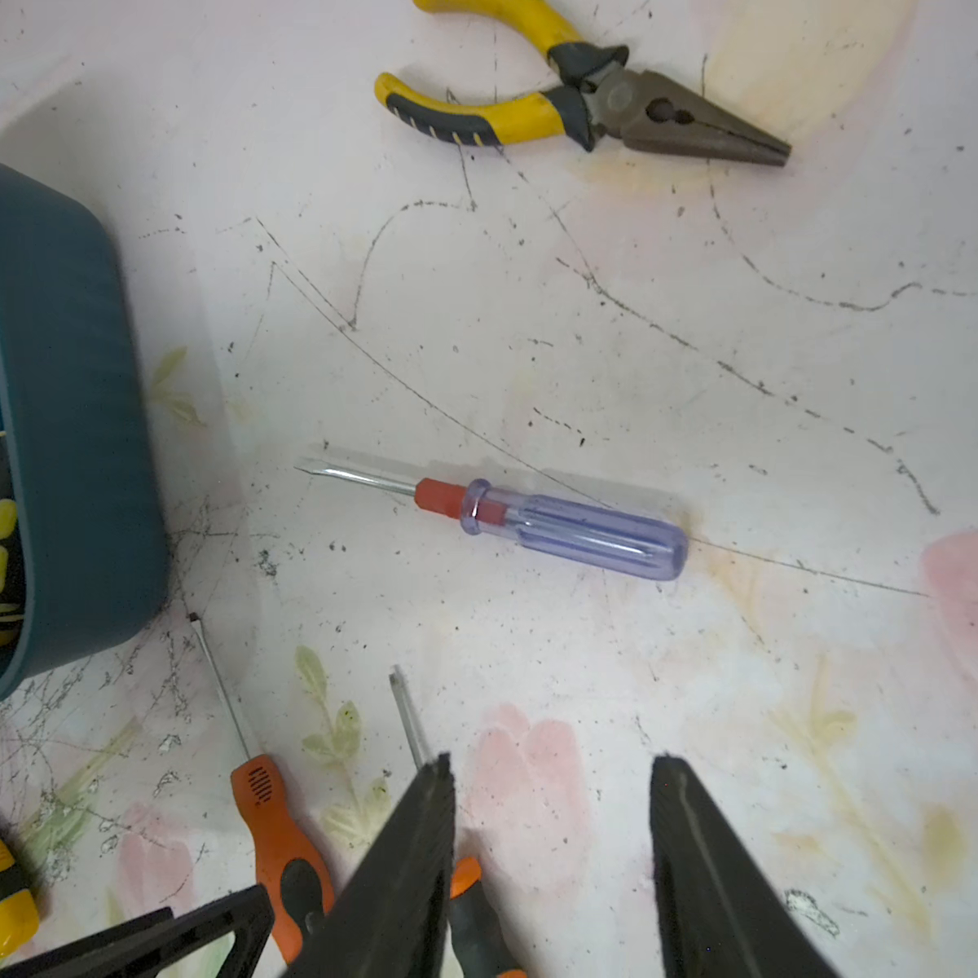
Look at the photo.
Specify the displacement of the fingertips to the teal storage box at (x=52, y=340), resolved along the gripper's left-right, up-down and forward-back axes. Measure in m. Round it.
The end effector reaches the teal storage box with its fingertips after moving 0.22m left, 0.03m up and 0.18m forward.

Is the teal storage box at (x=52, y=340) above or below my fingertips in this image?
In the image, the teal storage box at (x=52, y=340) is above the fingertips.

